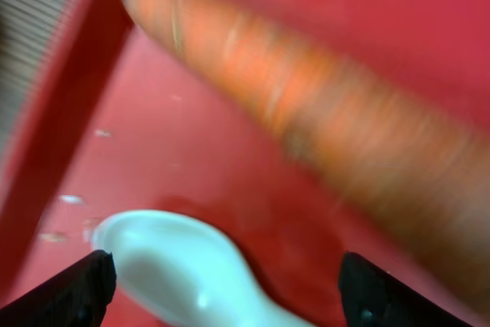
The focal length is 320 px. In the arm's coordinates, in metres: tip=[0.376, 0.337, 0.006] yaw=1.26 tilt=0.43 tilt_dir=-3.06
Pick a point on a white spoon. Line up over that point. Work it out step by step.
White spoon: pixel (183, 273)
Where the gripper would land: (229, 256)
Gap right in the image ≈ -0.016 m
Gap up in the image ≈ -0.007 m
Image right, in the arm's axes = (cos(yaw), sin(yaw)) = (cos(1.26), sin(1.26)) = (0.306, 0.952)
Image up, in the arm's axes = (-sin(yaw), cos(yaw)) = (-0.952, 0.306)
Move = gap right × image right + gap up × image up = -0.016 × (0.306, 0.952) + (-0.007) × (-0.952, 0.306) = (0.002, -0.017) m
New position = tip + move = (0.376, 0.337) + (0.002, -0.017) = (0.378, 0.320) m
Length of the move = √(0.002² + (-0.017)²) = 0.017 m
Lined up before the move (within 0.02 m)? 0.017 < 0.02, so yes
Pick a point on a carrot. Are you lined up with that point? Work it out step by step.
Carrot: pixel (442, 184)
Where the gripper would land: (229, 256)
Gap right in the image ≈ 0.061 m
Gap up in the image ≈ 0.026 m
Image right, in the arm's axes = (cos(yaw), sin(yaw)) = (cos(1.26), sin(1.26)) = (0.306, 0.952)
Image up, in the arm's axes = (-sin(yaw), cos(yaw)) = (-0.952, 0.306)
Move = gap right × image right + gap up × image up = 0.061 × (0.306, 0.952) + 0.026 × (-0.952, 0.306) = (-0.006, 0.066) m
New position = tip + move = (0.376, 0.337) + (-0.006, 0.066) = (0.370, 0.403) m
Length of the move = √((-0.006)² + 0.066²) = 0.066 m
Lined up (within 0.02 m)? 0.066 ≥ 0.02, so no
